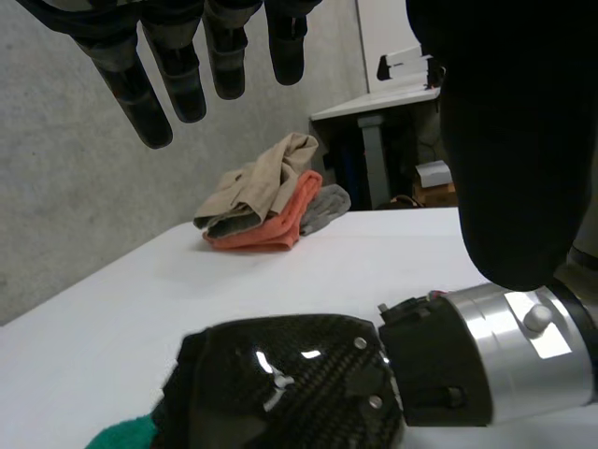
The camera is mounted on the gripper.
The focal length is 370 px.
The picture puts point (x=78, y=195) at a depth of 29.8 inches.
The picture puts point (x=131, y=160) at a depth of 34.5 inches.
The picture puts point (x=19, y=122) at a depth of 26.0 inches.
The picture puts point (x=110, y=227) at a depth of 32.4 inches.
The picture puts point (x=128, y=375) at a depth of 16.6 inches.
